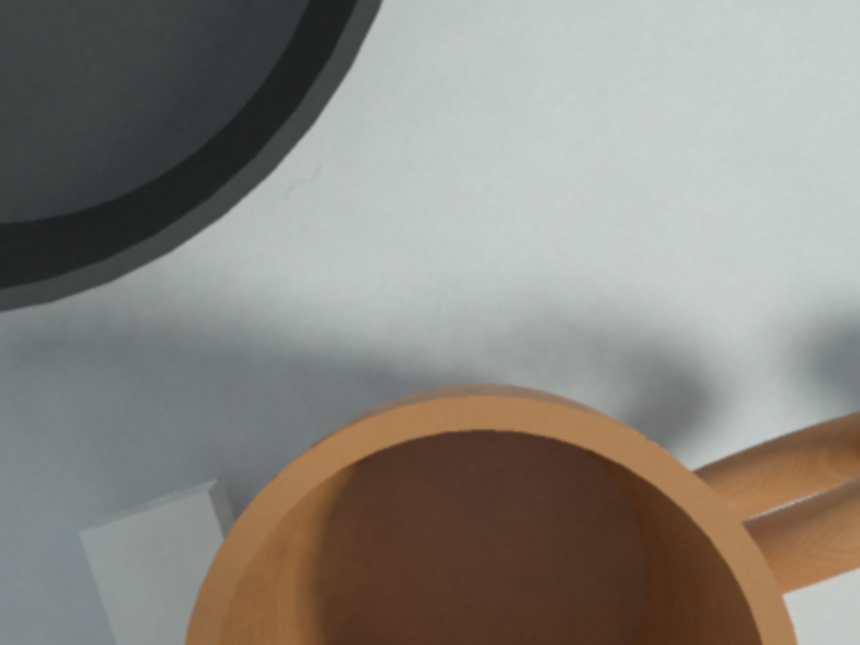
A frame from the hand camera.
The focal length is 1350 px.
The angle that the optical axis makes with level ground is 86 deg.
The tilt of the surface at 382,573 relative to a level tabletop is 0 deg.
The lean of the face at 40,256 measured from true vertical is 25 deg.
